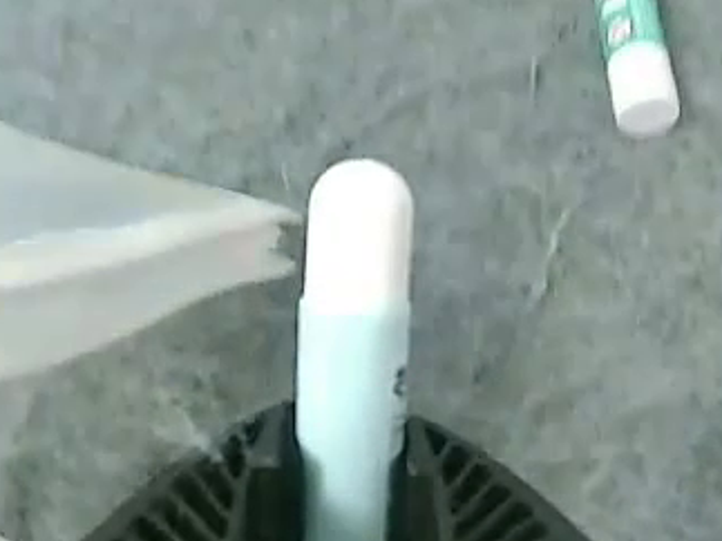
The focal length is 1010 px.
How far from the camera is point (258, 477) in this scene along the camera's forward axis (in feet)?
0.386

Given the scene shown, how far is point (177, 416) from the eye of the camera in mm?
321

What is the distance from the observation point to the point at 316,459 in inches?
5.00

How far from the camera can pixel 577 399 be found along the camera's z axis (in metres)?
0.321

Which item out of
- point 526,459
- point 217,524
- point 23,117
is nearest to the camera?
point 217,524

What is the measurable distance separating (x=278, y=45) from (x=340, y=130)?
54 mm

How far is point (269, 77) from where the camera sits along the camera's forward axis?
41.9 cm

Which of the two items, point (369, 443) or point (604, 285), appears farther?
point (604, 285)

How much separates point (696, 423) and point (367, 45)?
20.8cm

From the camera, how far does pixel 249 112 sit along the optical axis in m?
0.412

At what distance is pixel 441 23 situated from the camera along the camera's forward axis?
1.384 feet

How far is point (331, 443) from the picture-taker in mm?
126

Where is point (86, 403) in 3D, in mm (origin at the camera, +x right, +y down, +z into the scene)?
(-88, 43, 331)

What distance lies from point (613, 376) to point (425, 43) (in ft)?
0.554

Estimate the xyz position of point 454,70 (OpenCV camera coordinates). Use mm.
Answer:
(38, -82, 409)

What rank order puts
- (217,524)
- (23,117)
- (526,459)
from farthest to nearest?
(23,117) > (526,459) > (217,524)

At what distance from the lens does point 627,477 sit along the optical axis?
0.301 metres

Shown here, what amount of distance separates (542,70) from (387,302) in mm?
300

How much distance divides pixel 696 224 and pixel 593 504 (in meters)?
0.117

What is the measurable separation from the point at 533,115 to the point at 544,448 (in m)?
0.142

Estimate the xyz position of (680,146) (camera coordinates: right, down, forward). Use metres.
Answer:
(0.121, -0.047, 0.375)

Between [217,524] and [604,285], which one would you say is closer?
[217,524]

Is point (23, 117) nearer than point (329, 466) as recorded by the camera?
No
